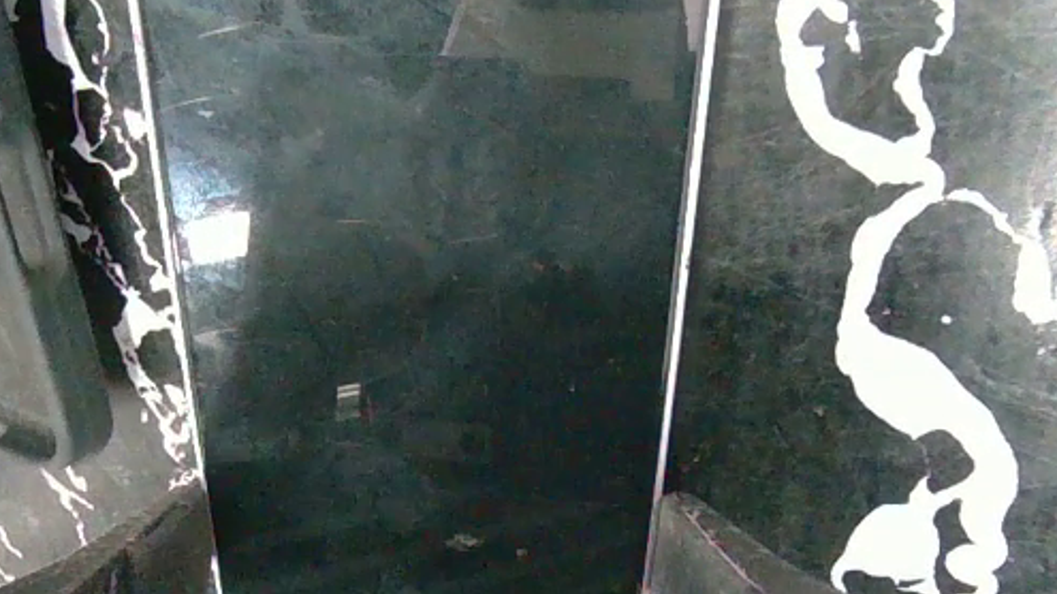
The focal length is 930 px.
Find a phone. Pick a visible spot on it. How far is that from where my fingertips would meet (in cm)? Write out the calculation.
Where the fingertips would meet: at (433, 512), depth ≈ 14.9 cm
Phone: at (426, 45), depth ≈ 11.4 cm
Ahead = object depth − fingertip depth = 11.4 − 14.9 = -3.5 cm
Right of the fingertips ≈ 0.1 cm
Down from the fingertips ≈ -6.1 cm
Total distance = √(ahead² + right² + down²) = √((-3.5)² + 0.1² + (-6.1)²) = 7.0 cm
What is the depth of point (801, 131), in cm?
11.8
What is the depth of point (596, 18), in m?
0.111
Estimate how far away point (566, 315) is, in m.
0.129
